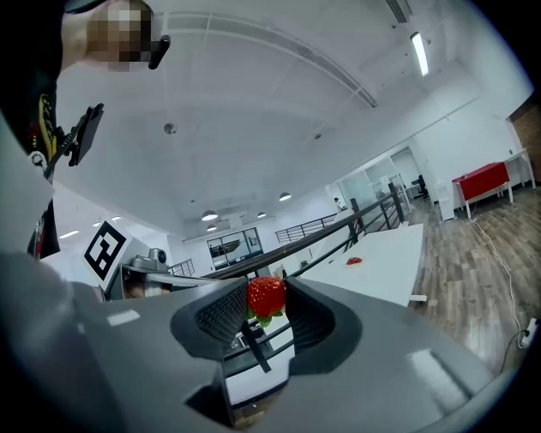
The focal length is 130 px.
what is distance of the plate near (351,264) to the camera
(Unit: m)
0.74m

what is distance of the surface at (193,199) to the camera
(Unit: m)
4.86m

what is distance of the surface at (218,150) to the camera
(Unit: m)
3.08m

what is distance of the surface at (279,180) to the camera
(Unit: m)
5.89m

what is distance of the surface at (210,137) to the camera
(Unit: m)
2.61m

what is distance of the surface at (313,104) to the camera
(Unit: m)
2.43m

